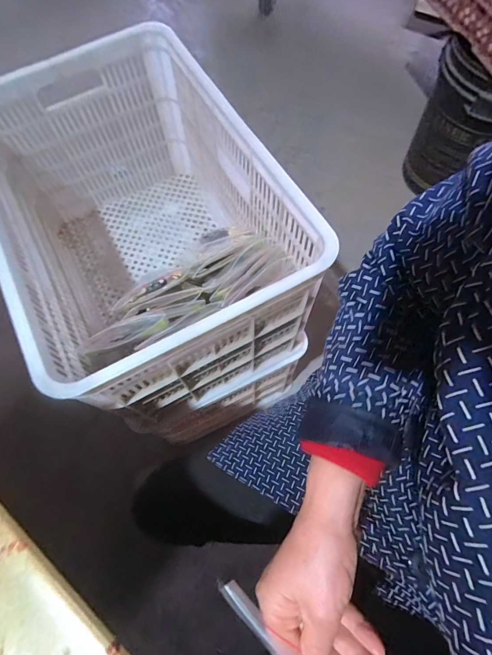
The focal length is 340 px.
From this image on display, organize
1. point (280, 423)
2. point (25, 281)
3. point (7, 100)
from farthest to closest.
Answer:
point (7, 100)
point (25, 281)
point (280, 423)

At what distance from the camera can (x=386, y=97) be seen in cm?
170.2

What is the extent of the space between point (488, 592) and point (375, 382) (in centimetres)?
13.9

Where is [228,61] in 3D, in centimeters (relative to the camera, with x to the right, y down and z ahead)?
(-8.6, -125.3, 174.6)

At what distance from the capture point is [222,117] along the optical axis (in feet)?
1.906

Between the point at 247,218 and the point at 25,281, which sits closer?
the point at 25,281

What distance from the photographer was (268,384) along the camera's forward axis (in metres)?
0.823

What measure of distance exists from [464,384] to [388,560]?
0.767 feet

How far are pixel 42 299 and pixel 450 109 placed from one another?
3.762 feet

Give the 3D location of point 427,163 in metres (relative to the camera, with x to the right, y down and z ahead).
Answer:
(0.588, -0.523, 1.172)

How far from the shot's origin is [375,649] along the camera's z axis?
229 millimetres

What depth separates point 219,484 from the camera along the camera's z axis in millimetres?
456

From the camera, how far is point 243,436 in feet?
1.498

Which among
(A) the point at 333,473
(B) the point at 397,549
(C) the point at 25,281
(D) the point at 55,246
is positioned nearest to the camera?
(A) the point at 333,473

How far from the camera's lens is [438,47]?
4.943 feet

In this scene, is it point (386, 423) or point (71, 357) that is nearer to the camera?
point (386, 423)

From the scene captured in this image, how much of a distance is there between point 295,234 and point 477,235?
1.251 feet

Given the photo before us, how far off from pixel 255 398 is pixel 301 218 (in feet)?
1.638

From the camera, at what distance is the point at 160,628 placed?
2.614ft

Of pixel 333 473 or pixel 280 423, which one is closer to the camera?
pixel 333 473

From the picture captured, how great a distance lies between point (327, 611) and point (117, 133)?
902 mm

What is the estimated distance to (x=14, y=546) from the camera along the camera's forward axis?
0.238 meters

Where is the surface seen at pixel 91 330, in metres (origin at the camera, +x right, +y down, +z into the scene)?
(-0.305, 0.010, 0.675)
